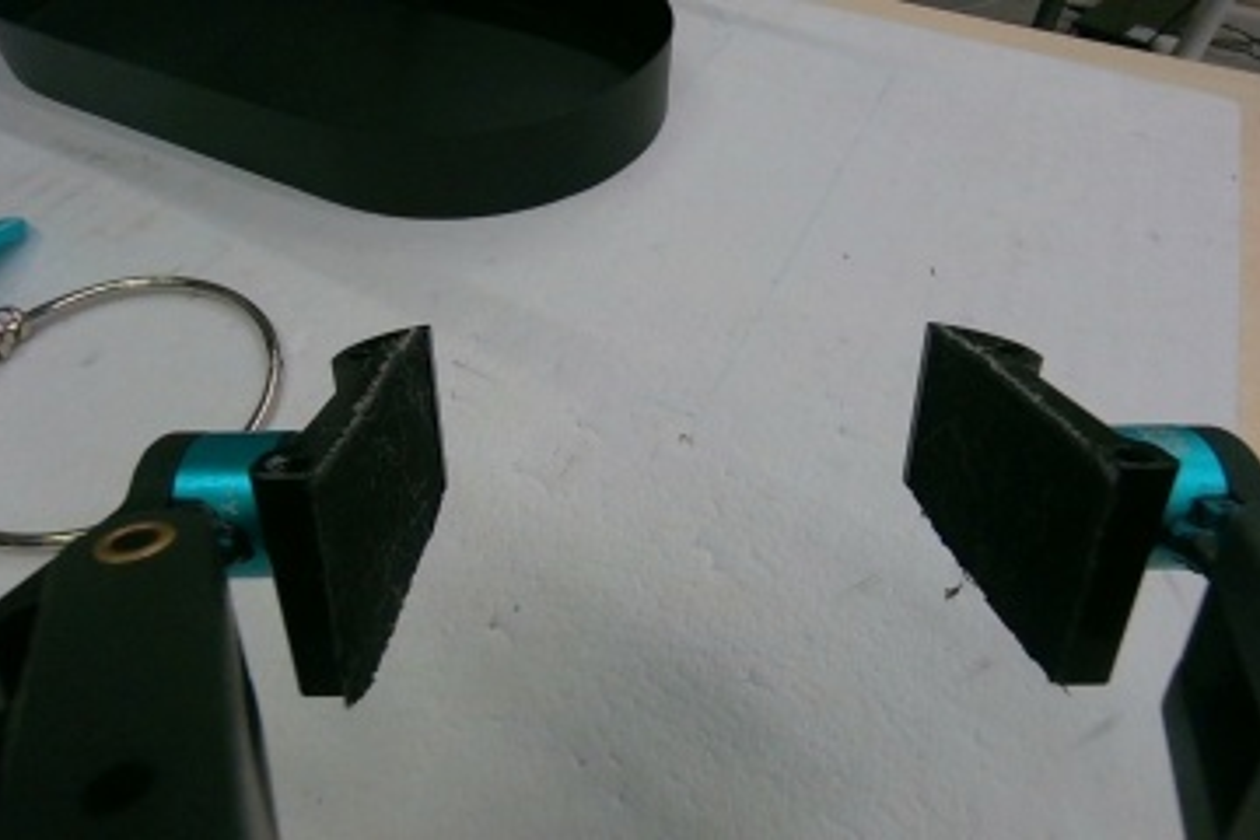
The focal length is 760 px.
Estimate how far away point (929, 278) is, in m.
0.22
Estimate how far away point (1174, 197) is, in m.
0.25
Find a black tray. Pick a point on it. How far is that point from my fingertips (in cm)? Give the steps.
Where the fingertips would meet: at (675, 463), depth ≈ 11.2 cm
Black tray: at (453, 106), depth ≈ 28.4 cm
Ahead = object depth − fingertip depth = 28.4 − 11.2 = 17.2 cm
Right of the fingertips ≈ -7.0 cm
Down from the fingertips ≈ -12.4 cm
Straight-line distance = √(ahead² + right² + down²) = √(17.2² + (-7.0)² + (-12.4)²) = 22.3 cm
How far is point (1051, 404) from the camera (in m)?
0.08
